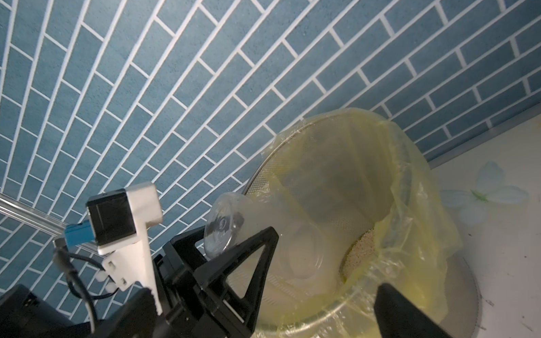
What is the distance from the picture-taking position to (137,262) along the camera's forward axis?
14.6cm

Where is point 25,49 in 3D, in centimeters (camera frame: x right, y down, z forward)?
(-43.9, -19.8, 38.4)

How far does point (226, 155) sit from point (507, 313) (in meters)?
0.496

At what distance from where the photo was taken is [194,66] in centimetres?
40.1

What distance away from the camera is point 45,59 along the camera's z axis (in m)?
0.394

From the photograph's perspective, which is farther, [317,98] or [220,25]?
[317,98]

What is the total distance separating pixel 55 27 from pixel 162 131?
22.8 cm

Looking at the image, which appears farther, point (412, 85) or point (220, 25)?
point (412, 85)

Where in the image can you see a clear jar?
(296, 253)

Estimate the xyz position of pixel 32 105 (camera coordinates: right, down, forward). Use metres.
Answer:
(-0.495, -0.124, 0.450)

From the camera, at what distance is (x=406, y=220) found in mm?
166

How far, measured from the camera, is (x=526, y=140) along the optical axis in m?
0.407

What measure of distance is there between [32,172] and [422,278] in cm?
83.1

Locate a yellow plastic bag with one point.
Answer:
[424,200]

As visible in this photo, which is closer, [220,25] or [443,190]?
[220,25]

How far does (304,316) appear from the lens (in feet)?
0.603

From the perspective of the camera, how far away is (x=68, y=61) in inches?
15.58

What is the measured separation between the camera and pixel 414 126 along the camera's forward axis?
47.0 cm

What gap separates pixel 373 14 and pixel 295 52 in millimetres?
122
